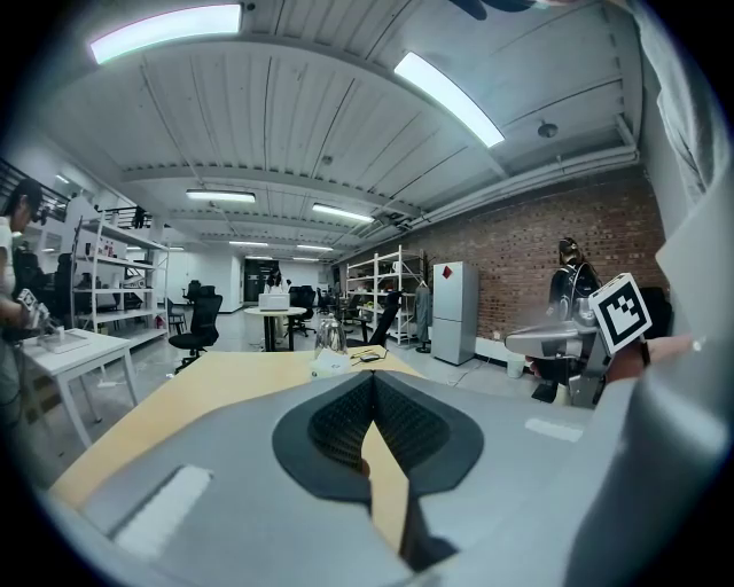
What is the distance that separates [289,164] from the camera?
2016mm

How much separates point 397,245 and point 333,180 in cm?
232.5

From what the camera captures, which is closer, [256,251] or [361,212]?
[361,212]

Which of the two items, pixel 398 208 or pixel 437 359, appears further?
pixel 398 208

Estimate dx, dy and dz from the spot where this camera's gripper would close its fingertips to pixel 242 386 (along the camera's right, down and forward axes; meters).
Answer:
(-0.446, 0.282, 0.364)

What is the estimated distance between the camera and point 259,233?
4.622 m

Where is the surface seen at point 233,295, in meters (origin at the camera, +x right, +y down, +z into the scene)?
(-4.455, 0.159, 4.824)

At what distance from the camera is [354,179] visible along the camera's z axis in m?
2.482

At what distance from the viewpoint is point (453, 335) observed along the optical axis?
228.3 centimetres

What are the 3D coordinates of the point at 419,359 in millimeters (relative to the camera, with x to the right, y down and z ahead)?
(791, 1098, 2578)

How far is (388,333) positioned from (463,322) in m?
1.818

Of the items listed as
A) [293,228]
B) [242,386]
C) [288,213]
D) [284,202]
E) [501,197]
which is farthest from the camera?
[293,228]

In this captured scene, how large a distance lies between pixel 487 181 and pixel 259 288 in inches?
249.92

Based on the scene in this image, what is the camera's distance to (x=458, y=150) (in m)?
1.693

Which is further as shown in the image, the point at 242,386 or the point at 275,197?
the point at 275,197

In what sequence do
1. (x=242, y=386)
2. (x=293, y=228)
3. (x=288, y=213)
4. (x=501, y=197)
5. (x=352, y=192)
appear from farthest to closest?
(x=293, y=228) → (x=288, y=213) → (x=352, y=192) → (x=501, y=197) → (x=242, y=386)

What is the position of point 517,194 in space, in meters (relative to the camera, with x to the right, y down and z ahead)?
(2.180, -1.415, 1.877)

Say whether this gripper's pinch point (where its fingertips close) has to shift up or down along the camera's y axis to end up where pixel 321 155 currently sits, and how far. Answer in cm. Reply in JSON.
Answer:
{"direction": "up", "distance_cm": 185.0}

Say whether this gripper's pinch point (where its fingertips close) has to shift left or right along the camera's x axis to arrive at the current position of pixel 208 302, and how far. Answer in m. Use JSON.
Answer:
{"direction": "left", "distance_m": 2.178}

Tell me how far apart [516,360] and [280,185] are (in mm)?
4077

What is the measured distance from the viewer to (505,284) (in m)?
2.156

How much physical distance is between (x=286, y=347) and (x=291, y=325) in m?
0.546

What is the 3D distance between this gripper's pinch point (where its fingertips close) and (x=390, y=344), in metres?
3.422

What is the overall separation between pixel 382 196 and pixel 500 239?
215.3 centimetres

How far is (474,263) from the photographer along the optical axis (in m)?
2.592

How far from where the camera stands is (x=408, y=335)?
3.267 metres

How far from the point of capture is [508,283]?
211.0 cm
